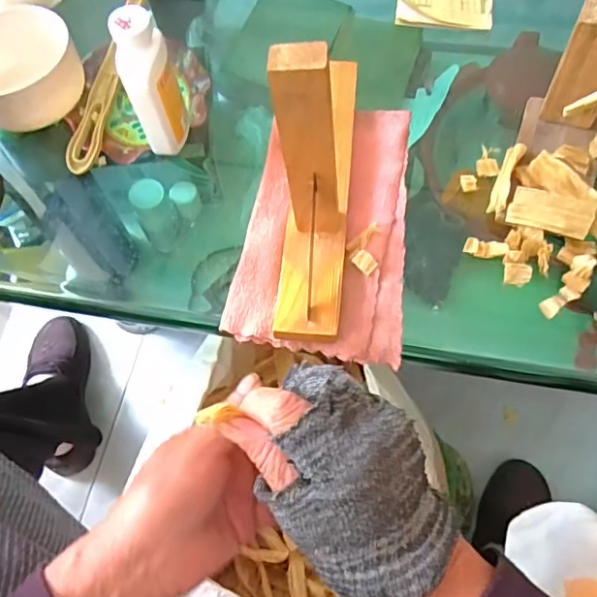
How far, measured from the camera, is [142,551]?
10.46 inches

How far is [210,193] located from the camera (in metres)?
0.77

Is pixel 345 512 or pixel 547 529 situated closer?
pixel 345 512

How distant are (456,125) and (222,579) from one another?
64.1 centimetres

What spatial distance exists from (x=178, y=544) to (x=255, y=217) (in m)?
0.26

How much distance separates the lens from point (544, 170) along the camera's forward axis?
42.5cm

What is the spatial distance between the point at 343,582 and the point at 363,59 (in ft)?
2.70

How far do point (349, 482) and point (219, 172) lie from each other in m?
0.61

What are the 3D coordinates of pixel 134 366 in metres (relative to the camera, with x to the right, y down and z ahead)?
(-0.268, 0.111, 0.895)

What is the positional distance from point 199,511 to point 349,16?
87.1cm

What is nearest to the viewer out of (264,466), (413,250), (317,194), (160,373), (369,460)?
(369,460)

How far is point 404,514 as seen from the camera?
25.1cm

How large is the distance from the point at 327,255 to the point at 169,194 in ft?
1.33

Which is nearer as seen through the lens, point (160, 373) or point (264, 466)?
point (264, 466)

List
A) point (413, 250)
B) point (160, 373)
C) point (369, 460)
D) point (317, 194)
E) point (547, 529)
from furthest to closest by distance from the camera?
point (160, 373) → point (413, 250) → point (547, 529) → point (317, 194) → point (369, 460)

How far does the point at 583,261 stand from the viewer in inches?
16.03

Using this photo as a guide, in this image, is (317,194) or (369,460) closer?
(369,460)

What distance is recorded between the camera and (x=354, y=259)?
16.38 inches

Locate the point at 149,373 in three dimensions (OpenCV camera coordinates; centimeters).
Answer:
(-24.2, 12.2, 89.4)

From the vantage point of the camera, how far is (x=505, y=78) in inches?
26.32

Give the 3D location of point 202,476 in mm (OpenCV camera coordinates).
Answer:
(-50, 93, 287)

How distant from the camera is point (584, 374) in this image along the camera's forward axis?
58.0 centimetres

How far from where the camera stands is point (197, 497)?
28.4cm
